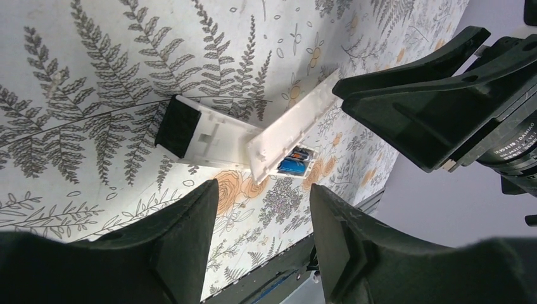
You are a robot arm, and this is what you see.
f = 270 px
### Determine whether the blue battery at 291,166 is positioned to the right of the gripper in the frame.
Yes.

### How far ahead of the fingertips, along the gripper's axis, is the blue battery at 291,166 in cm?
5.2

